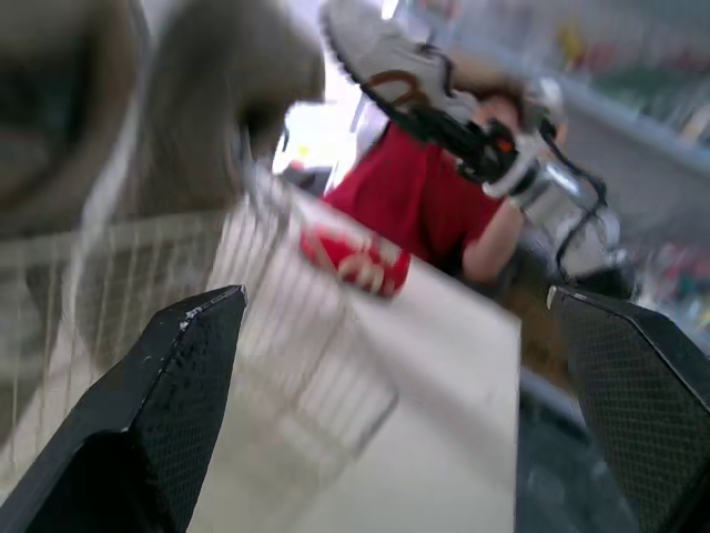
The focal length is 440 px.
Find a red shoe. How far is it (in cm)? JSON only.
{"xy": [366, 265], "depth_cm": 57.9}
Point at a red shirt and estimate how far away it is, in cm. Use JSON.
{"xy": [419, 194], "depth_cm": 95.1}
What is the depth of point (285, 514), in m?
0.292
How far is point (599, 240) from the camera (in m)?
0.415
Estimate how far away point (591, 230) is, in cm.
41.4
